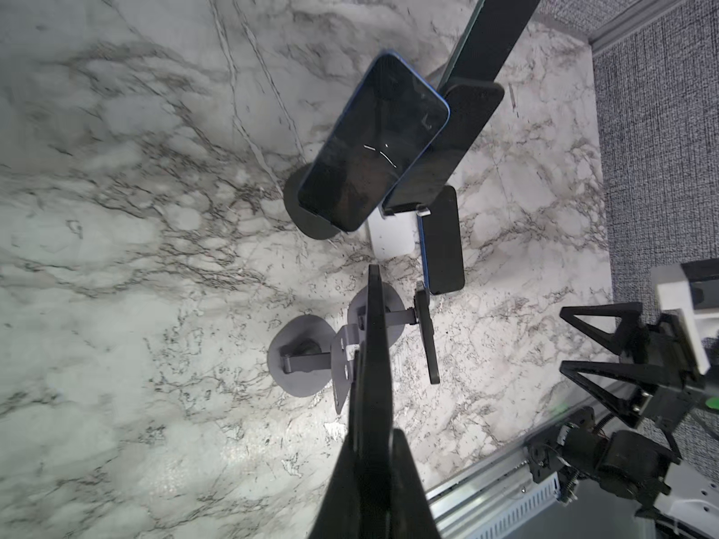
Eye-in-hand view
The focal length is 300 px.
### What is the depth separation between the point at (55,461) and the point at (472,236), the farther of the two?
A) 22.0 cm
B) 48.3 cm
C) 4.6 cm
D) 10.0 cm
A) 22.0 cm

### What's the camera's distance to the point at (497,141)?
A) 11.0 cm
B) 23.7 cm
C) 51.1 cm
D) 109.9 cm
C) 51.1 cm

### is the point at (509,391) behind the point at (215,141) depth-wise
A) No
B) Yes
B) Yes

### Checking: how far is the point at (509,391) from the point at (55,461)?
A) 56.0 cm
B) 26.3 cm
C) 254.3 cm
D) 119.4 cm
A) 56.0 cm

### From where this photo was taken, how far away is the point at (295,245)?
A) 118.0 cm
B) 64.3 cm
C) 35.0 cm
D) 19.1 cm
C) 35.0 cm

